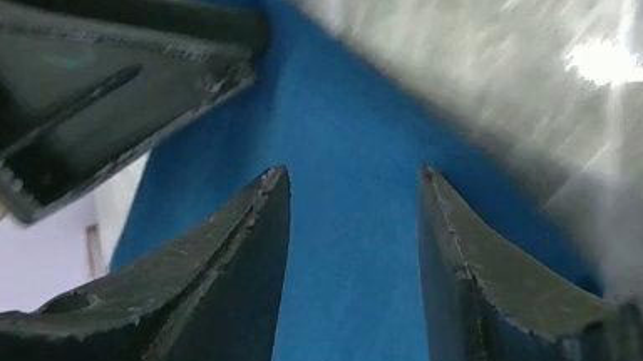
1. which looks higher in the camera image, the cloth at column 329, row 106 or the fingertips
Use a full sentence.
In the camera image, the cloth at column 329, row 106 appears higher than the fingertips.
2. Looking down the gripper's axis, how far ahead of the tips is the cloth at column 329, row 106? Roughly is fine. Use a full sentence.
In the gripper's forward direction, the gap from the tips to the cloth at column 329, row 106 measures 5cm.
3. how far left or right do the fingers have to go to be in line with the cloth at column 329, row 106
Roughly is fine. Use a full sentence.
Centering the tool tip on the cloth at column 329, row 106 calls for a sideways translation of 1cm left.
